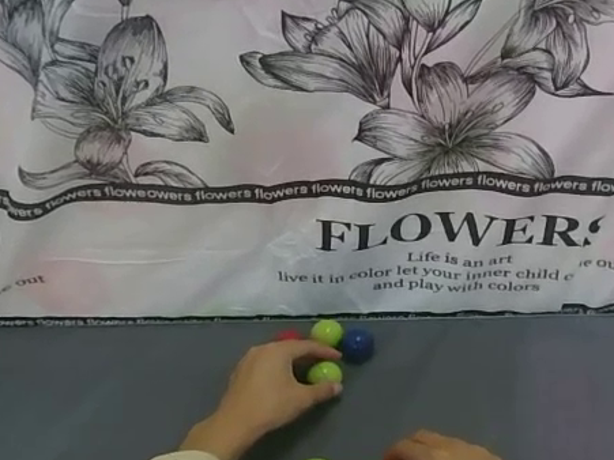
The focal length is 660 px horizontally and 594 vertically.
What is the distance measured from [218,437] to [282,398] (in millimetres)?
68

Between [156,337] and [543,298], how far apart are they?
16.90 inches

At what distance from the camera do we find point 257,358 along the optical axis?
60.4cm

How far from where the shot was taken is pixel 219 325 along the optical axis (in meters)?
0.76

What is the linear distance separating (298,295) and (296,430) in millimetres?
161

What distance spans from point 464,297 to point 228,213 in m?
0.28

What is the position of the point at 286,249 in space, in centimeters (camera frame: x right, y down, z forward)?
(-2.0, 2.2, 68.2)

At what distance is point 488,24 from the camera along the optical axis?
50.2 centimetres

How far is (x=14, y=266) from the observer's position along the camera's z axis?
0.70m

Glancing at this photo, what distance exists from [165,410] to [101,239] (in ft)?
0.64

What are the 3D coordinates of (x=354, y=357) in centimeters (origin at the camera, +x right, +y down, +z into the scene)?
(5.0, 14.6, 68.6)

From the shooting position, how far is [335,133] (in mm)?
587

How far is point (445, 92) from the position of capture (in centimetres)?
54.3

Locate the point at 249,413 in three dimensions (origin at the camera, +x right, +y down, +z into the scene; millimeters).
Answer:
(-46, 168, 559)

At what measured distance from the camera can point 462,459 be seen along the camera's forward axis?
499 millimetres

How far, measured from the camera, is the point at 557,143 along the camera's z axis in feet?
1.88

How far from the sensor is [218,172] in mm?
611

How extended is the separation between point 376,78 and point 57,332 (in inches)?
19.05
